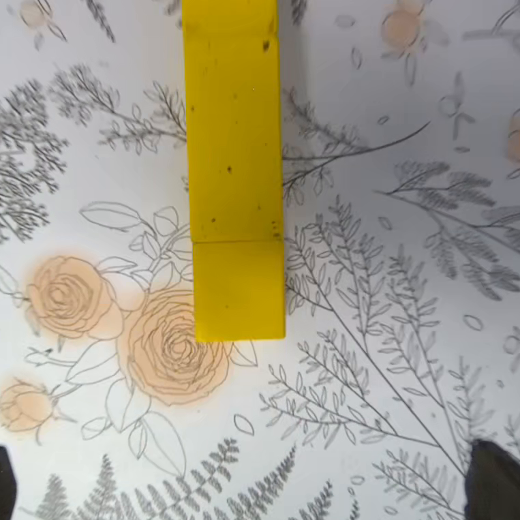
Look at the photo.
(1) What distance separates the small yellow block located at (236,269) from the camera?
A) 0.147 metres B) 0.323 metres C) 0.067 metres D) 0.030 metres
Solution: A)
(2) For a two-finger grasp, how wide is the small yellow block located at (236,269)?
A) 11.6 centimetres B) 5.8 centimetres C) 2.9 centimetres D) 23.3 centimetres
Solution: C)
